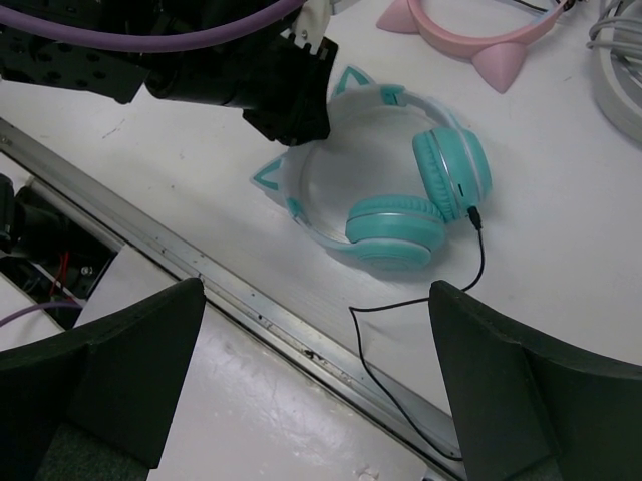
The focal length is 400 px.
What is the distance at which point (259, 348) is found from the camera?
401 millimetres

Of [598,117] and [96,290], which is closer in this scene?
[598,117]

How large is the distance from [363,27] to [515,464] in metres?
0.486

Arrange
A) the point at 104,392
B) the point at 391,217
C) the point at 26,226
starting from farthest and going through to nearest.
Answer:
the point at 26,226, the point at 391,217, the point at 104,392

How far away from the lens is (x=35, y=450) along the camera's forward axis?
0.221 feet

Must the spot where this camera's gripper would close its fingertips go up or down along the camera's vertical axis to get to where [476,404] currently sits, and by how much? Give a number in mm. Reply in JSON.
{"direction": "down", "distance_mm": 24}

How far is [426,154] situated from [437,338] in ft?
0.738

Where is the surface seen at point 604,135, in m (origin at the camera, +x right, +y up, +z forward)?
(0.258, 0.096, 0.366)

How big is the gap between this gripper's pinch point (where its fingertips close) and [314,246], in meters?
0.266

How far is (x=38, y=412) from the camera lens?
0.066m

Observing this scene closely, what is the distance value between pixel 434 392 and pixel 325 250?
0.560 feet

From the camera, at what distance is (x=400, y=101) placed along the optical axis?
1.341 ft

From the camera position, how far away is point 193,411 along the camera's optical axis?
403 mm

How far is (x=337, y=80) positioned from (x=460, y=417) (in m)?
0.416

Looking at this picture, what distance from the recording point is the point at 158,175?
49.2cm

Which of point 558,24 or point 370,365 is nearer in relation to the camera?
point 370,365

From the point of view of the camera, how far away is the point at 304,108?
13.76 inches

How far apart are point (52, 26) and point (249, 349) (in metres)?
0.309

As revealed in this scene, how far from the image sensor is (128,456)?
0.096 meters

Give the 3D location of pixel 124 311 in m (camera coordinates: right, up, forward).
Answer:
(-0.056, -0.020, 0.106)

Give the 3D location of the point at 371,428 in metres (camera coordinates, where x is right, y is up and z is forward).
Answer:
(0.038, -0.172, 0.354)

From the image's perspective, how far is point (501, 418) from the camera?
0.087m

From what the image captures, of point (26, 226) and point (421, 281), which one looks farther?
point (26, 226)

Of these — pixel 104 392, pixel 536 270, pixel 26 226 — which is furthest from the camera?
pixel 26 226

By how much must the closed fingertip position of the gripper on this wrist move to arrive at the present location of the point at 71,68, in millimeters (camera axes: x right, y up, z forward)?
(-140, 115, 70)

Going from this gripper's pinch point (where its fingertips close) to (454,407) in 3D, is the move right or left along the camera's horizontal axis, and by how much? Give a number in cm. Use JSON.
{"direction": "right", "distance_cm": 4.4}

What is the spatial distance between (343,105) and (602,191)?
26.3cm
